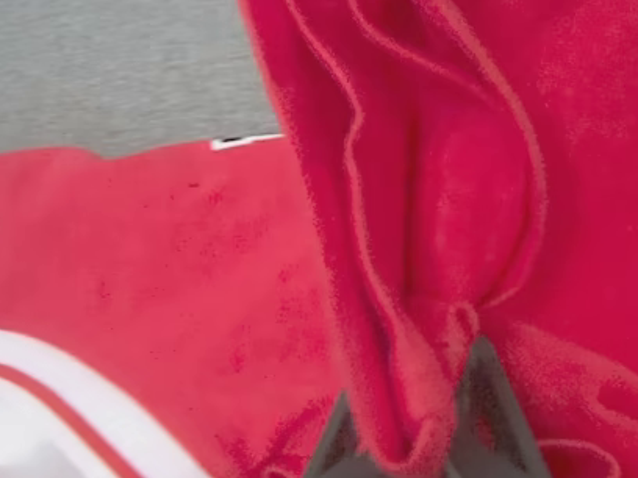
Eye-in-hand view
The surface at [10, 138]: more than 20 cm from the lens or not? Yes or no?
yes
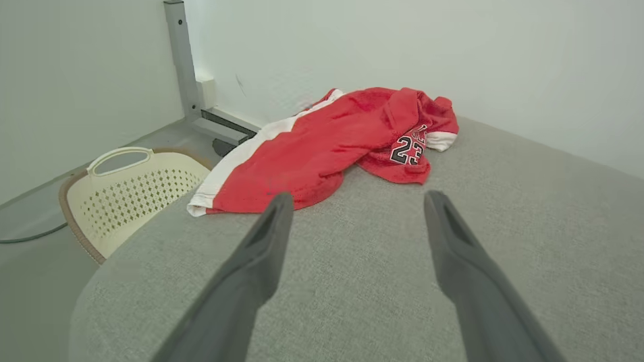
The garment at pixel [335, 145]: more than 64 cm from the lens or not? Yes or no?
no
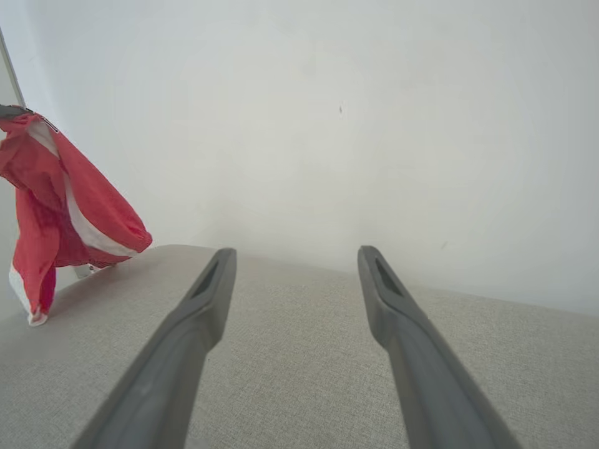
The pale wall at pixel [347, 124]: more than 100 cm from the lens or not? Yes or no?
no
